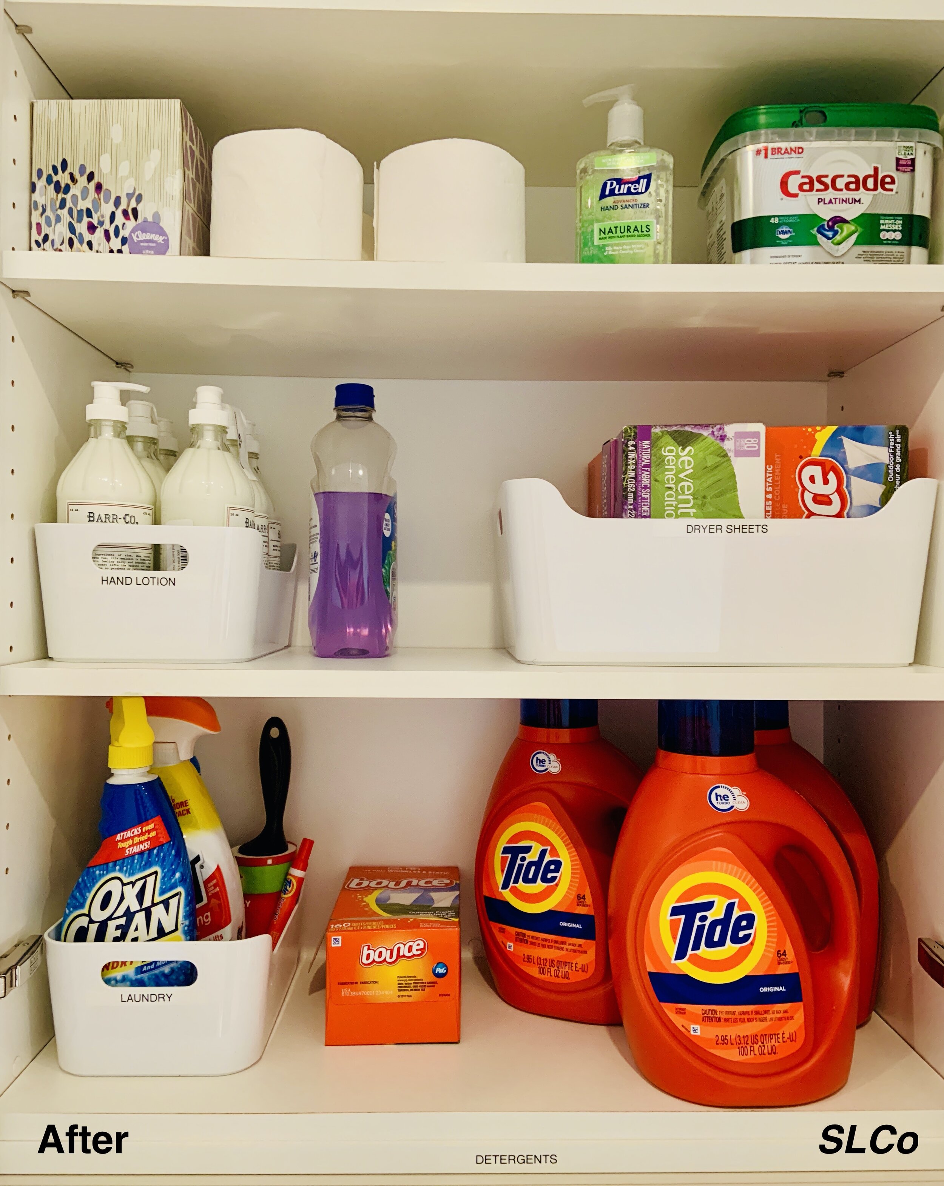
Do you know how wide the white lotion pump bottle at column 108, row 481 is?
[A] 11.9 cm [B] 6.9 cm
B
How much is the width of the tide detergent bottle at column 731, row 924?
[A] 37.4 cm [B] 18.3 cm [C] 26.2 cm [D] 53.4 cm
B
Measure the width of the orange bounce box at column 394, row 957 from the image.
[A] 10.7 cm [B] 6.1 cm
A
Range to the orange bounce box at column 394, row 957?
[A] 83.2 cm [B] 44.1 cm
A
how long is the thing, the tide detergent bottle at column 731, row 924
[A] 30.3 cm [B] 92.0 cm [C] 17.4 cm [D] 52.8 cm
A
